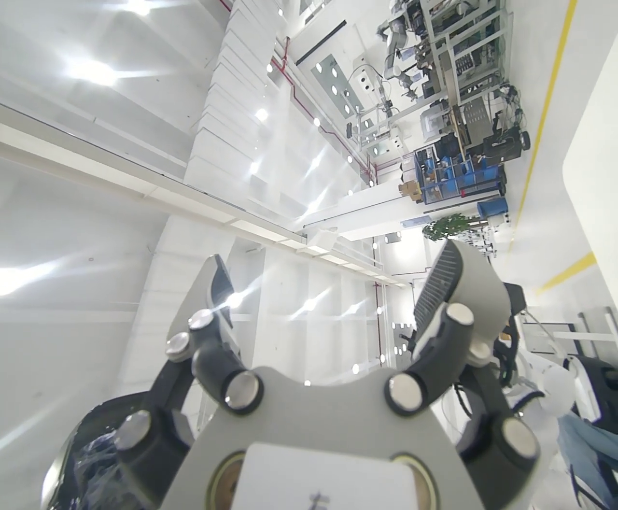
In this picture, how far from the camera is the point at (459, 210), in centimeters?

Roughly 533.2 centimeters.

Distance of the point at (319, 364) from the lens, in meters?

I'd say 5.629 meters.

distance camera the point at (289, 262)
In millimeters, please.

Its depth is about 5937 millimeters.

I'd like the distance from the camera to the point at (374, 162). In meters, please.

That's 7.657 meters.

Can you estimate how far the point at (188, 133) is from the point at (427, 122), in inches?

Roughly 179.2 inches in a straight line.

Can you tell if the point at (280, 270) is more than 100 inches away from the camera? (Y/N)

Y

